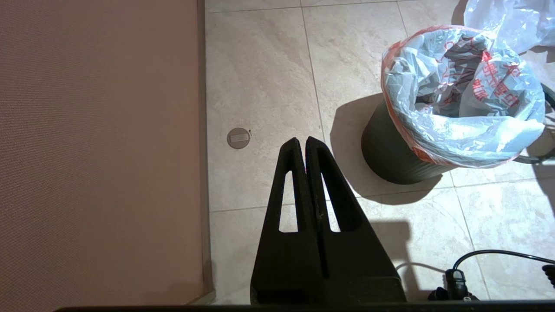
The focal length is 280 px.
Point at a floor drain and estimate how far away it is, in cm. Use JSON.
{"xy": [237, 135], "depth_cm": 73.1}
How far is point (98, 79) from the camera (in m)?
0.326
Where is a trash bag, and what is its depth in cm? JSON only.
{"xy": [461, 87], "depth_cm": 53.6}
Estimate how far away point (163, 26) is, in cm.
51.1
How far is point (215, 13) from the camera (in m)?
0.891
